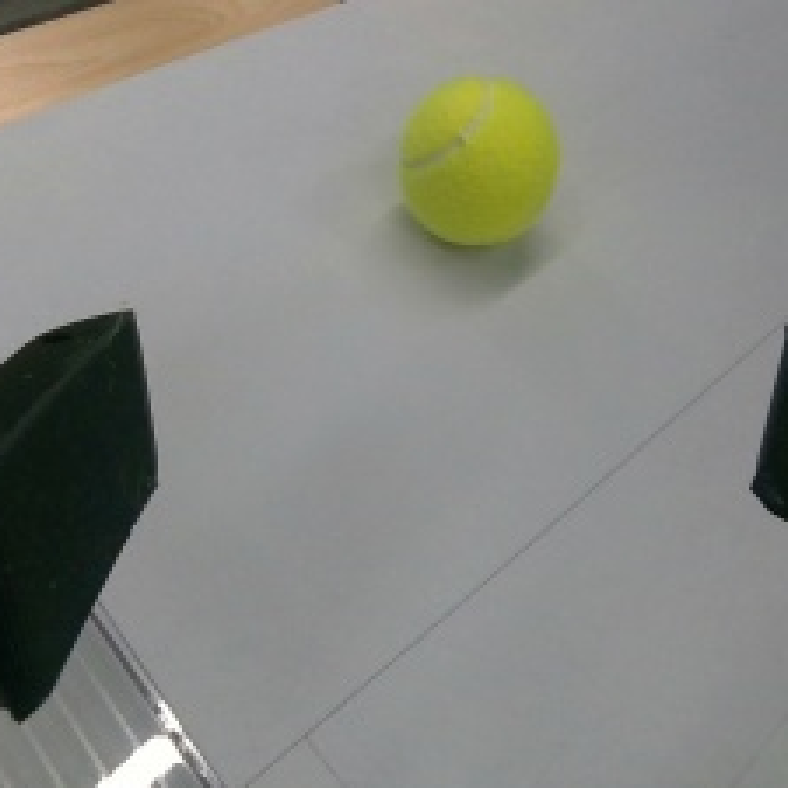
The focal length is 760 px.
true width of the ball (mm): 62
